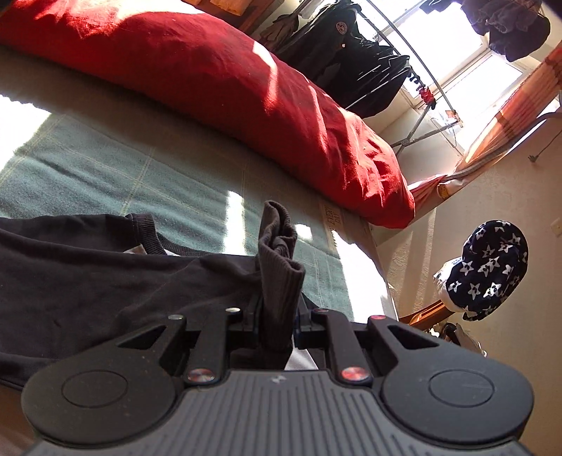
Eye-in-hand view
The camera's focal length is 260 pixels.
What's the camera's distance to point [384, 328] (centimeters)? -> Estimated at 8 centimeters.
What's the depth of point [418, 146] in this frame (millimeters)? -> Point [418, 146] sits about 1880 millimeters away.
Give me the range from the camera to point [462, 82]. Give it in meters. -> Estimated at 1.70 meters.
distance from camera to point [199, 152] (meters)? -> The camera is 0.40 meters from point [199, 152].
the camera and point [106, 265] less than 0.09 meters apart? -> no
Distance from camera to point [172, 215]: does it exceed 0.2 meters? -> yes
